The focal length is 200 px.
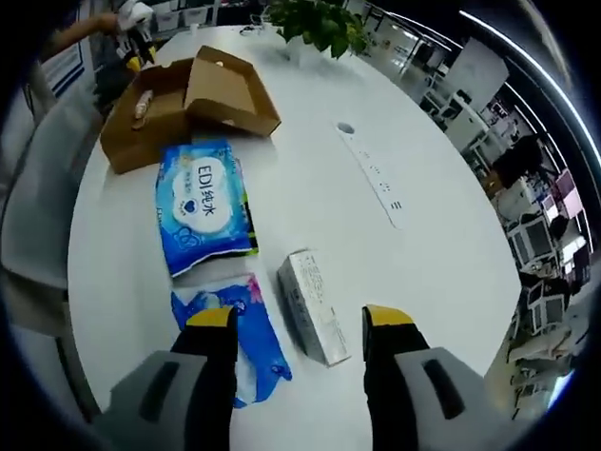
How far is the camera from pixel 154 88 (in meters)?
0.321

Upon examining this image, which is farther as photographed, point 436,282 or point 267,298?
point 436,282

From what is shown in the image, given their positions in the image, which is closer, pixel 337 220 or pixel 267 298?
pixel 267 298

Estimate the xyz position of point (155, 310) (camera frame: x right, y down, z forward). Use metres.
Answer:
(-0.175, 0.105, 0.180)

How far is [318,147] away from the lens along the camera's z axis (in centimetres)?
36.0

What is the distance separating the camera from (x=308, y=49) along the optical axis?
514mm

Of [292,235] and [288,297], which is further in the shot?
[292,235]

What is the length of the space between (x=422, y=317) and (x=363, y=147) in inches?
13.91

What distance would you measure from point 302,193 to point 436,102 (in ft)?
10.665

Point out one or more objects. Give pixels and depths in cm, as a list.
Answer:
- bigger blue tissue pack (203, 205): 21.8 cm
- white carton (316, 305): 17.3 cm
- blue soft pack (249, 348): 14.5 cm

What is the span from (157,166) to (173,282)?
19.7cm

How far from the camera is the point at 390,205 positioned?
0.340m

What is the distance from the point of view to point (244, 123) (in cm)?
27.6

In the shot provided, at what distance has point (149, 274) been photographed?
0.643 ft

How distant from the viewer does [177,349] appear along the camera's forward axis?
0.061m

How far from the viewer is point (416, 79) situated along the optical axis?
10.494 feet

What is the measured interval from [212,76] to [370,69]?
92.3 cm

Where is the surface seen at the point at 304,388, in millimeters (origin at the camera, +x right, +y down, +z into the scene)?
(5, 195, 181)
